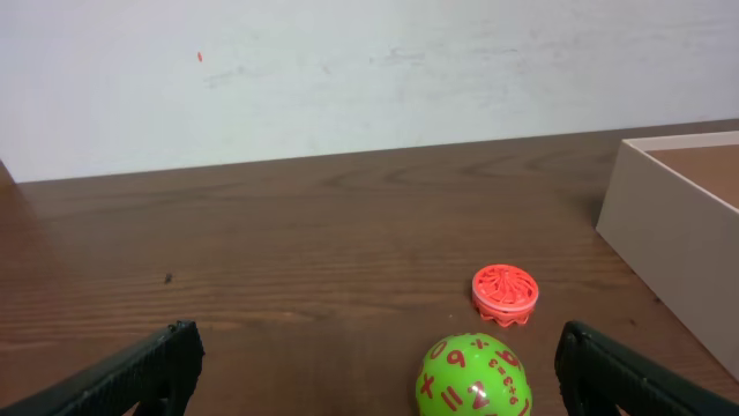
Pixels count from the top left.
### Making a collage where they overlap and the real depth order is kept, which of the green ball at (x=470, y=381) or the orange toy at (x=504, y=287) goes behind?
the orange toy

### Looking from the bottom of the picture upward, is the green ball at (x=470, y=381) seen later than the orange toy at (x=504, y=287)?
no

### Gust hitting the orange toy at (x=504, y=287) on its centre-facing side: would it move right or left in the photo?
right

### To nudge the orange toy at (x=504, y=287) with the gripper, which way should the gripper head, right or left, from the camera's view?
right

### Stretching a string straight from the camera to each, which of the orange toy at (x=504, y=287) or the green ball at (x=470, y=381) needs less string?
the green ball

